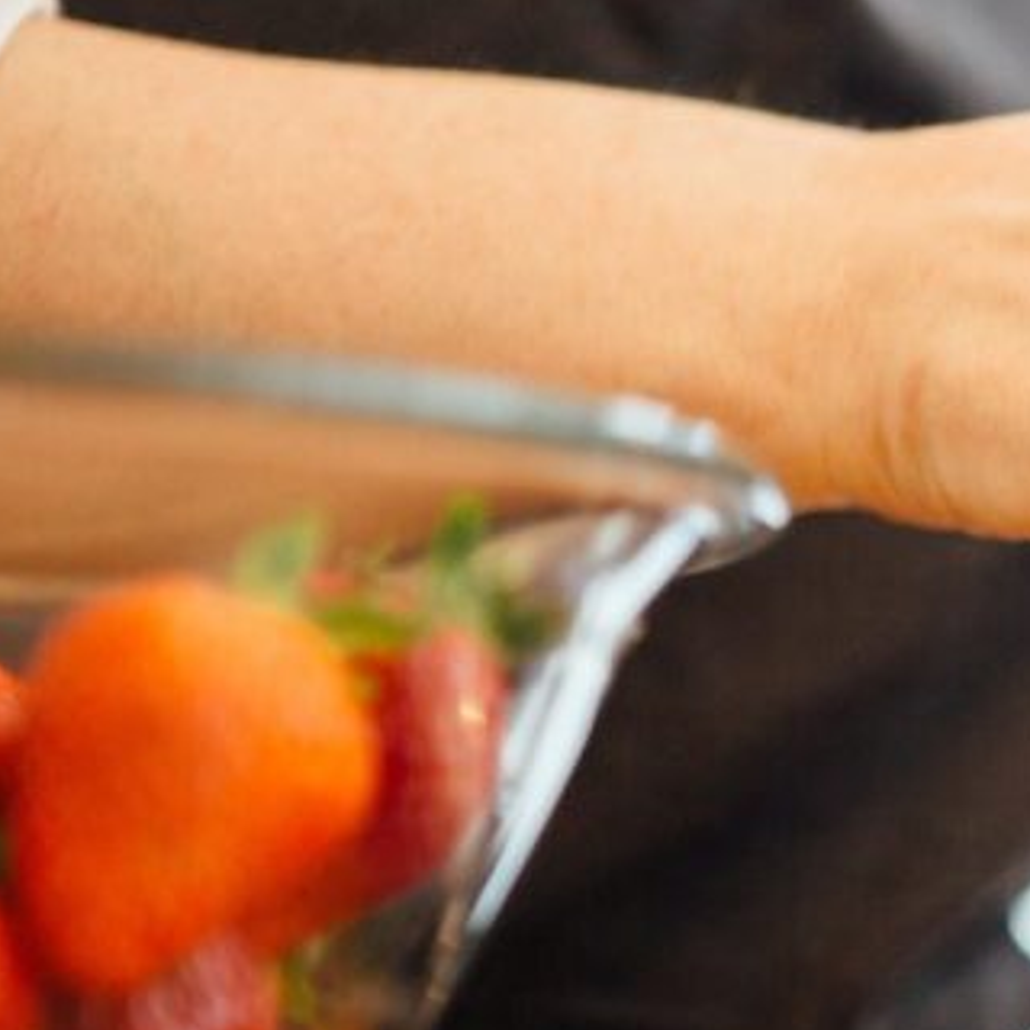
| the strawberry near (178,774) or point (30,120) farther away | point (30,120) |
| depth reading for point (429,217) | 76 cm |
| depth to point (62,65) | 74 cm |
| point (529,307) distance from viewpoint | 76 cm |
